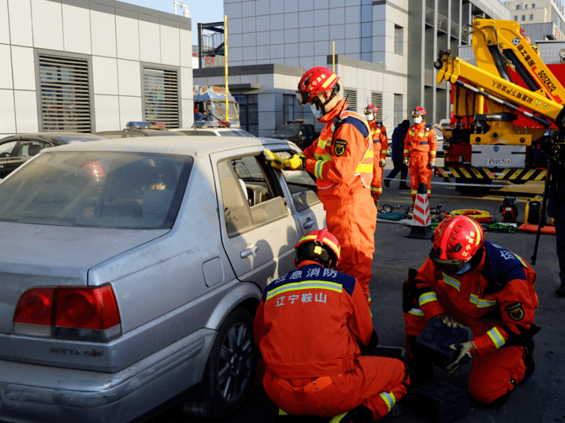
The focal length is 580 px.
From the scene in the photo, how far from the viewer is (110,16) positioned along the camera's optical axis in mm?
16378

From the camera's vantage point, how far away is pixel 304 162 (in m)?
4.67

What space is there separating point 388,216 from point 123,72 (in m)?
10.3

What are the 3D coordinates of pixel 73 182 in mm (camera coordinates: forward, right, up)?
(3523, -1248, 177)

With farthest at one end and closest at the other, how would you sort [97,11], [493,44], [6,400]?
[97,11] → [493,44] → [6,400]

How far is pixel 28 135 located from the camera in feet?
34.3

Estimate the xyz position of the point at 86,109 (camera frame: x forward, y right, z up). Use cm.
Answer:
(1616, -537, 281)

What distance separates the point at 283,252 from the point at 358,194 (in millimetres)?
809

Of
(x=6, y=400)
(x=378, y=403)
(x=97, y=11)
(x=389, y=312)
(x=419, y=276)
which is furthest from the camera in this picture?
(x=97, y=11)

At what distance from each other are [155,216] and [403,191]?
11943 millimetres

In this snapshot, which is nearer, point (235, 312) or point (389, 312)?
point (235, 312)

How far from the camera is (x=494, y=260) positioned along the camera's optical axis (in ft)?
11.6

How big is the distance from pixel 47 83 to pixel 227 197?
13314 millimetres

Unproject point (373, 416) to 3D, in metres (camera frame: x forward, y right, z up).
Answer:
(3.16, 0.49, -1.12)

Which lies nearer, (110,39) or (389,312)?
(389,312)

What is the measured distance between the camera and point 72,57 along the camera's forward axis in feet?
51.1

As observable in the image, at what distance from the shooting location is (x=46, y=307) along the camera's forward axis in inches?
101

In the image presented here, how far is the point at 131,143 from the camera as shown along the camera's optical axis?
12.7ft

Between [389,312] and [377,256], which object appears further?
[377,256]

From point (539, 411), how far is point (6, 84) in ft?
45.9

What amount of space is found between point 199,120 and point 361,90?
49.5ft

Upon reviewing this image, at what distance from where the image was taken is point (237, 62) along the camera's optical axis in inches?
1736

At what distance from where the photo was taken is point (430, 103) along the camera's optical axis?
4466 centimetres
